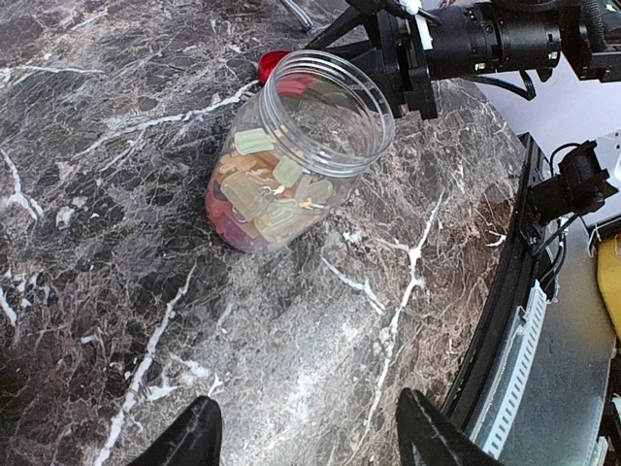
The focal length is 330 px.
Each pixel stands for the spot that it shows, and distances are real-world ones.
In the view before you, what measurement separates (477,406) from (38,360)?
0.380 meters

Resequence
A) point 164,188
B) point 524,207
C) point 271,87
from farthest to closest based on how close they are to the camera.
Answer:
point 524,207 → point 164,188 → point 271,87

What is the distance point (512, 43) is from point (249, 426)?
0.316 meters

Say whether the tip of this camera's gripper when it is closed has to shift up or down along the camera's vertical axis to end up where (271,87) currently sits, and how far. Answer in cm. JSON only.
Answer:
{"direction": "up", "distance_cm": 11.3}

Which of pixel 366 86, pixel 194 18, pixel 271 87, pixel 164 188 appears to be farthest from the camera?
pixel 194 18

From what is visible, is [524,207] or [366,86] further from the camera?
[524,207]

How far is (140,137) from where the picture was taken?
22.4 cm

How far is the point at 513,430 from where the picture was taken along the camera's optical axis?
0.289 m

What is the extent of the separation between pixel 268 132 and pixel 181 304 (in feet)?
0.424

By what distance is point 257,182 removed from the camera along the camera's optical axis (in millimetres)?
154

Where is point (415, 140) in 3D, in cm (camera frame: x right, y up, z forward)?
(13.1, 10.9, 36.0)

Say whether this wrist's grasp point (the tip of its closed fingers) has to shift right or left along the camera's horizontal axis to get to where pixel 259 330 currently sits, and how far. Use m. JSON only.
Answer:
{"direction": "left", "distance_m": 0.032}

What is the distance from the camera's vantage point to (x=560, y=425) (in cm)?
33.4

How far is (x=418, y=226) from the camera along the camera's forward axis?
315 mm

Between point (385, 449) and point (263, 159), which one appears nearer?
point (263, 159)

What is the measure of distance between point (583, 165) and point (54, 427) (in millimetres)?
608

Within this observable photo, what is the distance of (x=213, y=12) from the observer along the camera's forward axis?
11.75 inches

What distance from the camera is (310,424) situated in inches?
8.30

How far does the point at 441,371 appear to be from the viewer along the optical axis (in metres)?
0.274

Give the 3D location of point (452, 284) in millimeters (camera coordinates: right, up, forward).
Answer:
(152, -51, 312)

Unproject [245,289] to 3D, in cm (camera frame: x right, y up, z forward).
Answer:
(-3.9, -3.8, 22.4)

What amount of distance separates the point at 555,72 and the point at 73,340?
2.540 ft

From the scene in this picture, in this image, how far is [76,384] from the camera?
156 mm

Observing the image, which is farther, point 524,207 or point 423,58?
point 524,207

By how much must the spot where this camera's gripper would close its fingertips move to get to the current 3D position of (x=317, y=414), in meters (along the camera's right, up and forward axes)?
(0.008, -0.075, 0.123)

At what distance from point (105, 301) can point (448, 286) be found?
299mm

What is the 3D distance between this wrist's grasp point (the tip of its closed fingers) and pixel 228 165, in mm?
123
